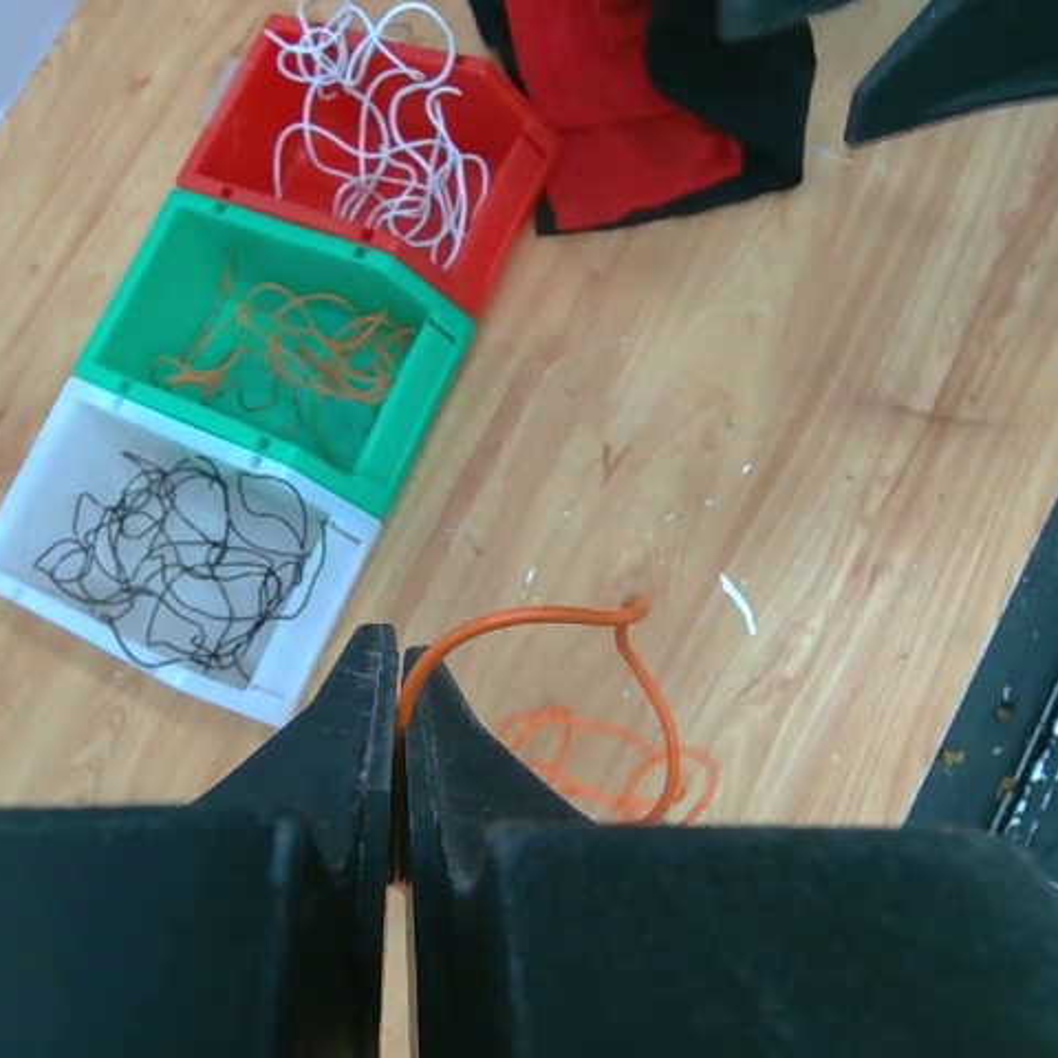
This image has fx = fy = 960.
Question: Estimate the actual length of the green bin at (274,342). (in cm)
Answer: approx. 18.5 cm

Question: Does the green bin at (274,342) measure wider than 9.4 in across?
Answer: no

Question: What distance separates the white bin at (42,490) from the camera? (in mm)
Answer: approx. 511 mm

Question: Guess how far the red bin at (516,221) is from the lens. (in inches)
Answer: approx. 20.8 in

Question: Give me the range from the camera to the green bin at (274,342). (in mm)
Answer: approx. 541 mm

